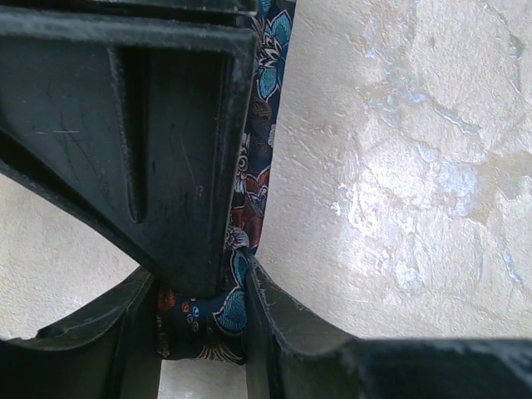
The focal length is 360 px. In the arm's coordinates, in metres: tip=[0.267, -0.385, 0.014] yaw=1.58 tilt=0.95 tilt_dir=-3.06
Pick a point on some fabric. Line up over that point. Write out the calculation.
Fabric: pixel (199, 322)
Spot straight below the gripper: (208, 259)
Error right in the image ≈ 0.002 m
Error up in the image ≈ -0.021 m
Image right, in the arm's axes = (cos(yaw), sin(yaw)) = (cos(1.58), sin(1.58)) = (-0.009, 1.000)
Image up, in the arm's axes = (-sin(yaw), cos(yaw)) = (-1.000, -0.009)
Move = error right × image right + error up × image up = 0.002 × (-0.009, 1.000) + (-0.021) × (-1.000, -0.009) = (0.021, 0.002) m
Goal = tip + move = (0.267, -0.385) + (0.021, 0.002) = (0.288, -0.383) m
Length of the move = √(0.021² + 0.002²) = 0.021 m
Lined up already (within 0.02 m)? 0.021 ≥ 0.02, so no
